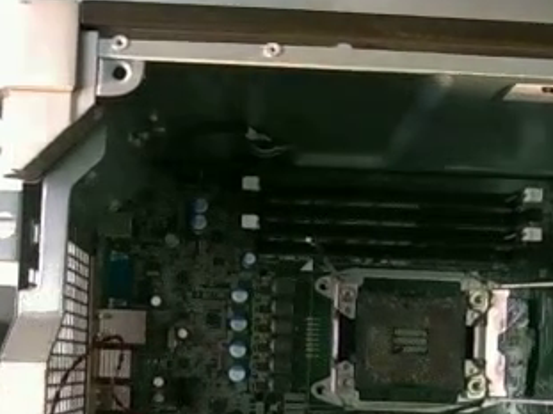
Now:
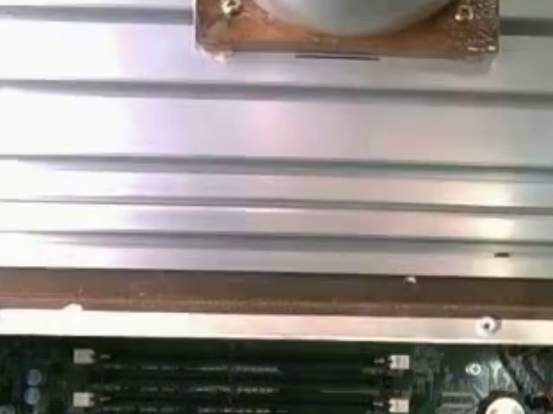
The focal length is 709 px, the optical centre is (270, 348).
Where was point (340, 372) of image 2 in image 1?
[475, 209]
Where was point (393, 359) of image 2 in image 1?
[527, 193]
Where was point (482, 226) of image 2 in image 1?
out of view
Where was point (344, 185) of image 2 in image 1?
hidden
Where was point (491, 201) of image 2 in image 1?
out of view
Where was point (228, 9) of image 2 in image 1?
out of view
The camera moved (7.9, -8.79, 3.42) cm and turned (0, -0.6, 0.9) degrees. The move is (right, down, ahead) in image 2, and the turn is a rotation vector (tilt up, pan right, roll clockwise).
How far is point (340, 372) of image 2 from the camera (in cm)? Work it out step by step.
Match in image 1: (475, 209)
Lens distortion: small
Corrected for the turn = (475, 209) rotated by (0, 0.6, -0.9) degrees = (481, 205)
Shift in y = 205 - 372 = -167 px
Pixels from centre = 205 - 348 = -143 px
Depth = (focal length * move down - pixels from centre * move ahead) / shift = (709 * (-8.79) - (-143) * 3.42) / (-167) = (-6232.11 - (-489.06)) / (-167) = -5743.05 / (-167) = 34.4 cm
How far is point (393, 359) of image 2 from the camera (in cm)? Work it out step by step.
Match in image 1: (527, 193)
Lens distortion: small
Corrected for the turn = (527, 193) rotated by (0, 0.6, -0.9) degrees = (533, 188)
Shift in y = 188 - 359 = -171 px
Pixels from centre = 188 - 348 = -160 px
Depth = (focal length * move down - pixels from centre * move ahead) / shift = (709 * (-8.79) - (-160) * 3.42) / (-171) = (-6232.11 - (-547.2)) / (-171) = -5684.91 / (-171) = 33.2 cm
